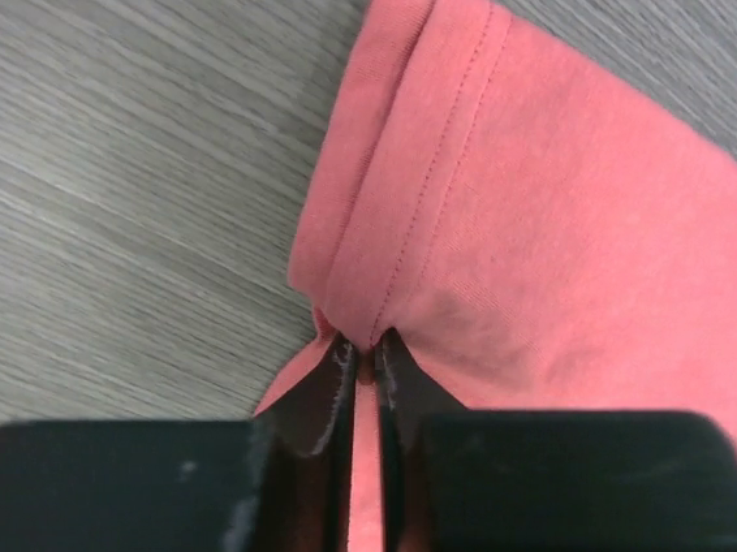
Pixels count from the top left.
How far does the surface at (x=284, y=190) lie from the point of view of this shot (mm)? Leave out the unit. 140
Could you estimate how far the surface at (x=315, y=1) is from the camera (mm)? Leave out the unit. 131
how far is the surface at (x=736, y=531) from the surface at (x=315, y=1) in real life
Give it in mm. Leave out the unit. 138
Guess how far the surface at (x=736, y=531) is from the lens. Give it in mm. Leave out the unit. 29
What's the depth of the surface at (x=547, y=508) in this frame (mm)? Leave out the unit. 30
